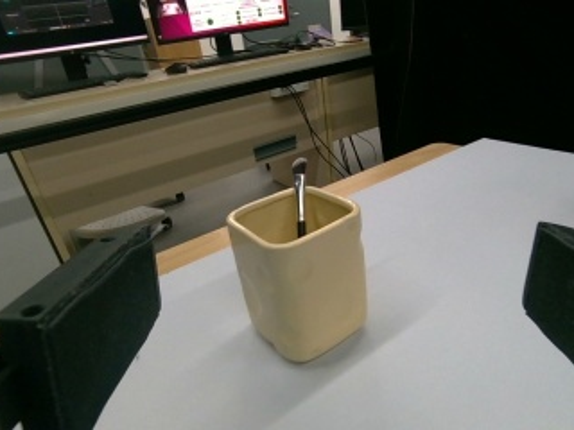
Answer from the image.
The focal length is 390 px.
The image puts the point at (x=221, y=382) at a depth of 11.7 in.
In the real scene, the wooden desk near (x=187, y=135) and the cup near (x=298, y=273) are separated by 51.7 in, point to point.
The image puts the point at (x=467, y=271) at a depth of 14.6 in.
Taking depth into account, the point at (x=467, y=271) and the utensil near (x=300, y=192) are 7.3 in apart.
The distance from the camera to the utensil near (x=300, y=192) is 12.6 in.
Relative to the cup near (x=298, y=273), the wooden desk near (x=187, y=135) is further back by 47.7 in.
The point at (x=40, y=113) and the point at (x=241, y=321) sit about 44.6 in from each other.
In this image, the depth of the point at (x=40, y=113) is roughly 45.9 in.
